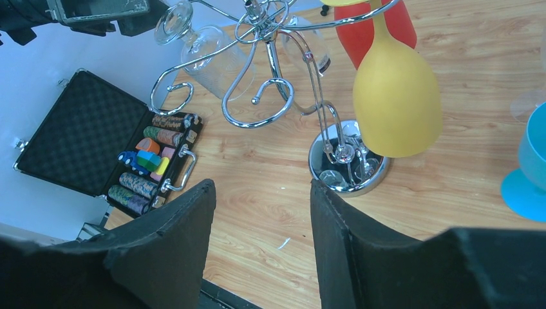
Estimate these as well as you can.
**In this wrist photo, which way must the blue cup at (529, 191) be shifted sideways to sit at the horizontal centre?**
left

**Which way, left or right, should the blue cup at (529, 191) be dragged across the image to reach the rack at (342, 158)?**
left

